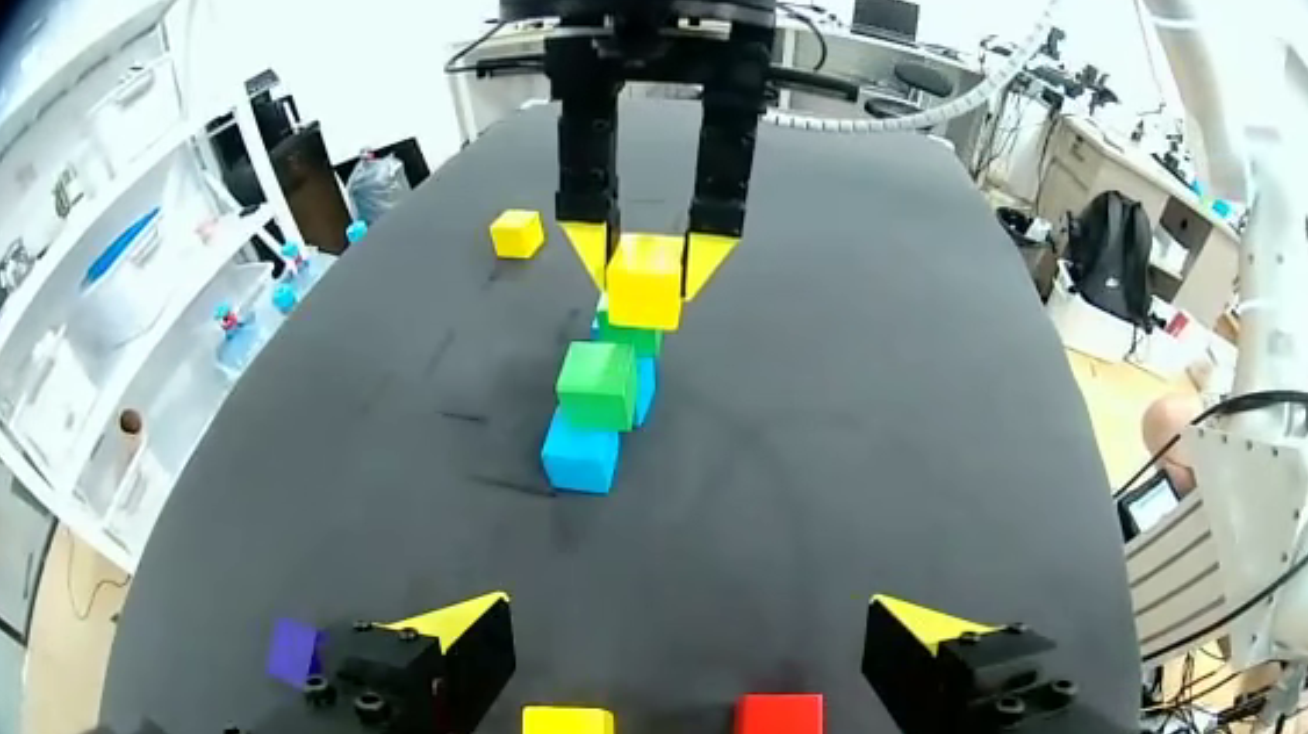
true distance the green cube located at (600,379) to the purple cube located at (296,639) (inches) = 7.5
the green cube located at (600,379) real width (inches) = 1.3
true width of the small yellow cube located at (647,263) (inches) = 1.2
closest to lens, the small red cube located at (781,728) or the green cube located at (600,379) = small red cube
